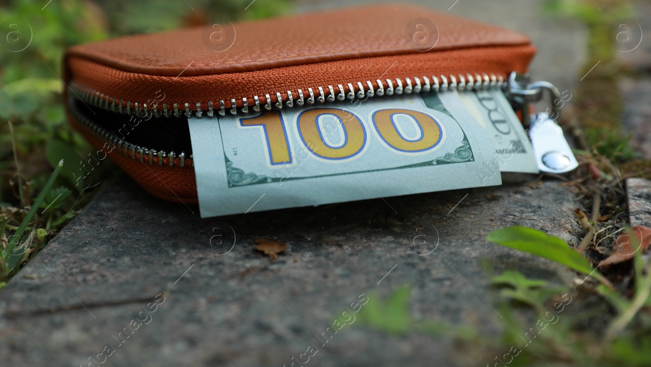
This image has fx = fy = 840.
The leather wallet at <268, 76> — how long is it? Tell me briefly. Estimated 0.109m.
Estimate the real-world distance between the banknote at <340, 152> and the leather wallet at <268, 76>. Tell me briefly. It's about 0.024m.
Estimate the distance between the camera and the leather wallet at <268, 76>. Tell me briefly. Maybe 0.188m.
